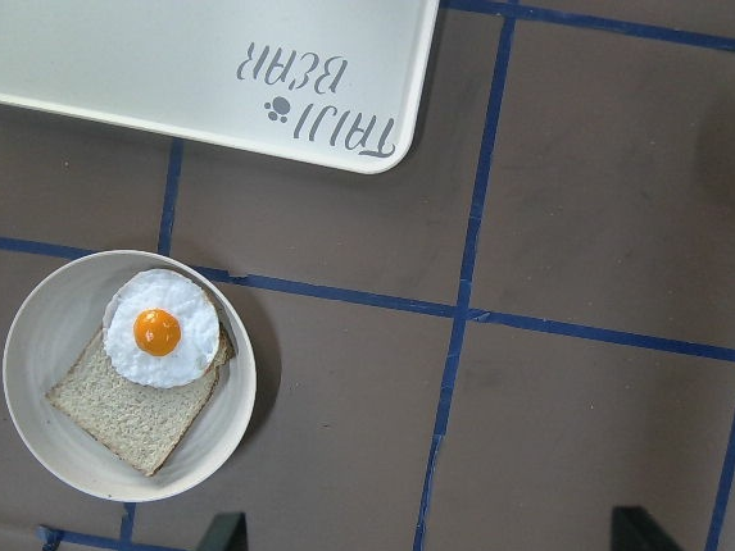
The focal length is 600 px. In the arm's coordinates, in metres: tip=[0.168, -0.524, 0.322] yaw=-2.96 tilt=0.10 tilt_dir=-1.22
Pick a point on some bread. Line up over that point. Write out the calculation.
Bread: pixel (140, 422)
Going straight down, the gripper lands at: (404, 373)
Offset right in the picture ≈ -0.212 m
Offset up in the picture ≈ -0.033 m
Picture right, in the arm's axes = (cos(yaw), sin(yaw)) = (cos(-2.96), sin(-2.96)) = (-0.984, -0.181)
Picture up, in the arm's axes = (-sin(yaw), cos(yaw)) = (0.181, -0.984)
Move = offset right × picture right + offset up × picture up = -0.212 × (-0.984, -0.181) + (-0.033) × (0.181, -0.984) = (0.203, 0.071) m
New position = tip + move = (0.168, -0.524) + (0.203, 0.071) = (0.371, -0.453) m
Distance to move = √(0.203² + 0.071²) = 0.215 m
Already lined up (within 0.02 m)? 0.215 ≥ 0.02, so no
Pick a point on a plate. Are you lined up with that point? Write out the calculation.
Plate: pixel (58, 319)
Going straight down, the gripper lands at: (404, 373)
Offset right in the picture ≈ -0.276 m
Offset up in the picture ≈ 0.050 m
Picture right, in the arm's axes = (cos(yaw), sin(yaw)) = (cos(-2.96), sin(-2.96)) = (-0.984, -0.181)
Picture up, in the arm's axes = (-sin(yaw), cos(yaw)) = (0.181, -0.984)
Move = offset right × picture right + offset up × picture up = -0.276 × (-0.984, -0.181) + 0.050 × (0.181, -0.984) = (0.281, 0.001) m
New position = tip + move = (0.168, -0.524) + (0.281, 0.001) = (0.449, -0.523) m
Distance to move = √(0.281² + 0.001²) = 0.281 m
Lined up (within 0.02 m)? 0.281 ≥ 0.02, so no
